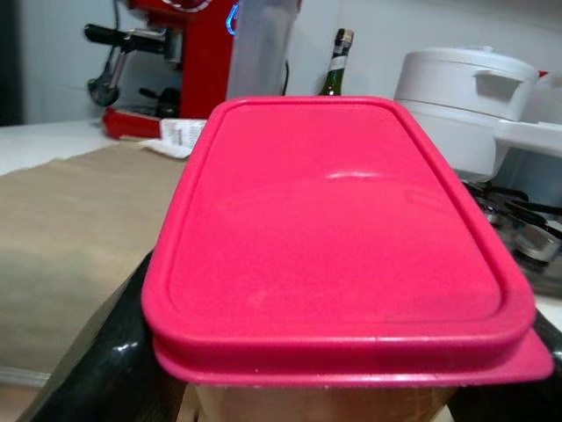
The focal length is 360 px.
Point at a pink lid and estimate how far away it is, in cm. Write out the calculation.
Location: (339, 229)
Edges: (156, 242), (502, 242)
Size in the image = 502 − 156 = 346 px
Real size ≈ 6.1 cm
Depth = focal length × real size / size in the image = 360 × 6.1 / 346 = 6.3 cm
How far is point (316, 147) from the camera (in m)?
0.09
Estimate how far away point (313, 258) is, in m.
0.06
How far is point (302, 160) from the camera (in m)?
0.08
